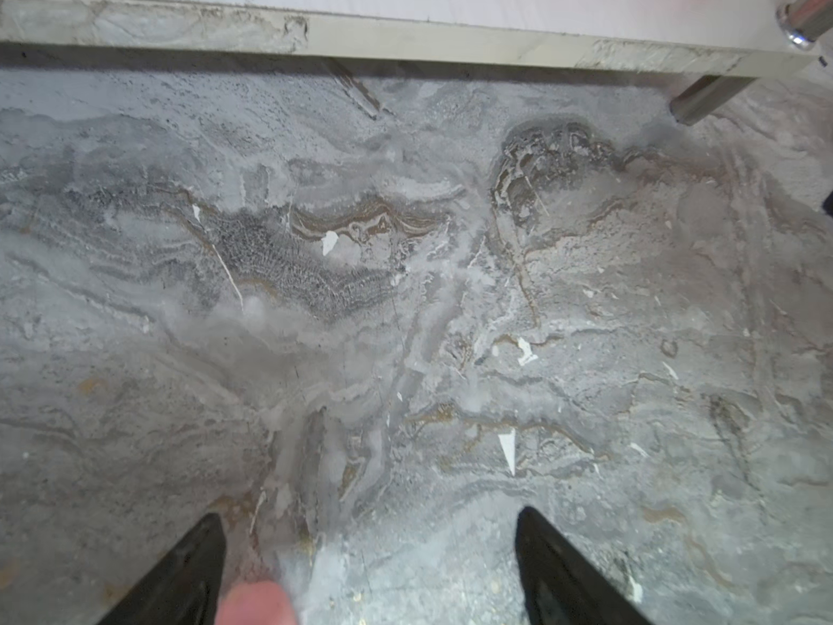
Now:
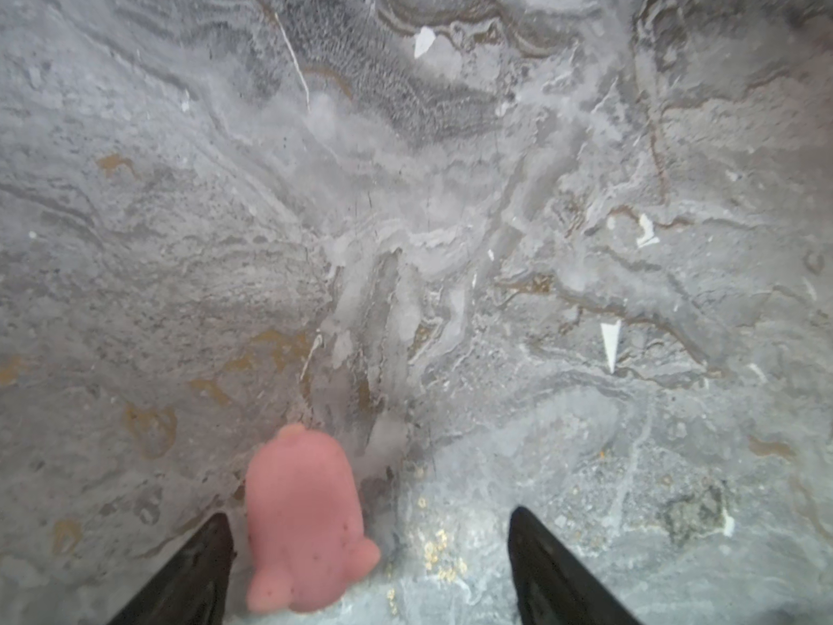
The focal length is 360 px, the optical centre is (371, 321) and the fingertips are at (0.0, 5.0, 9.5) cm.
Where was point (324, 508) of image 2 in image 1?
out of view
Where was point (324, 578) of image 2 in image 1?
out of view
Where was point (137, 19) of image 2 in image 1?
[106, 270]
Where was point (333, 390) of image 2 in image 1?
[278, 537]
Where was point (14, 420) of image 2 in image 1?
[9, 617]
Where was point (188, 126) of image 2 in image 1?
[148, 344]
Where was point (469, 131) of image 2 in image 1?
[371, 302]
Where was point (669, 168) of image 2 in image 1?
[537, 298]
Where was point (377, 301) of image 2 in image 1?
[309, 454]
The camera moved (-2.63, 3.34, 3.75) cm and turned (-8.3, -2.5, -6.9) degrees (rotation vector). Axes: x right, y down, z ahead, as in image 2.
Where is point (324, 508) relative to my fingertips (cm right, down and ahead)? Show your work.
Match in image 1: out of view, so can't triangulate
Depth by eye ≈ 9.3 cm
Right of the camera ≈ -1.2 cm
Down from the camera ≈ 4.5 cm
From the fingertips = (right, down, depth) - fingertips = (-1.2, 4.5, 9.3) - (0.0, 5.0, 9.5) = (-1.2, -0.5, -0.2) cm
Between the fingers? yes
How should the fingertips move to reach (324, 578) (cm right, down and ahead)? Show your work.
Match in image 1: out of view, so can't triangulate
Depth by eye ≈ 9.2 cm
Right of the camera ≈ -1.2 cm
Down from the camera ≈ 6.1 cm
From the fingertips = (right, down, depth) - fingertips = (-1.2, 6.1, 9.2) - (0.0, 5.0, 9.5) = (-1.2, 1.1, -0.3) cm
Between the fingers? yes
